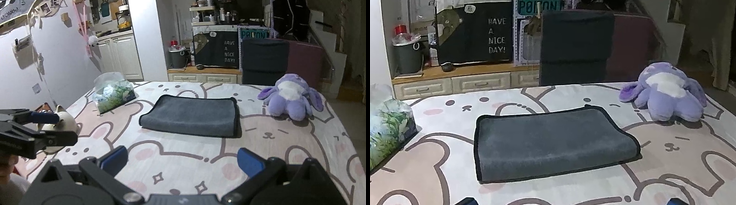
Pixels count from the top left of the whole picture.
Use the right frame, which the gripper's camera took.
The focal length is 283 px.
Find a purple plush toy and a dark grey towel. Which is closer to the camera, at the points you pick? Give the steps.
Purple plush toy: pixel (667, 95), depth ≈ 64.3 cm
Dark grey towel: pixel (552, 142), depth ≈ 53.5 cm
Comparison: 53.5 < 64.3
Closer to the camera: dark grey towel
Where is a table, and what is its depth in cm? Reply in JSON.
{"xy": [724, 161], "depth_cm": 54.3}
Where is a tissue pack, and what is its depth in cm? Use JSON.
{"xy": [375, 133], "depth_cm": 42.1}
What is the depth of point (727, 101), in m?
2.604
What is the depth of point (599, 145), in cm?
51.6
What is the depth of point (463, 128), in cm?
57.2
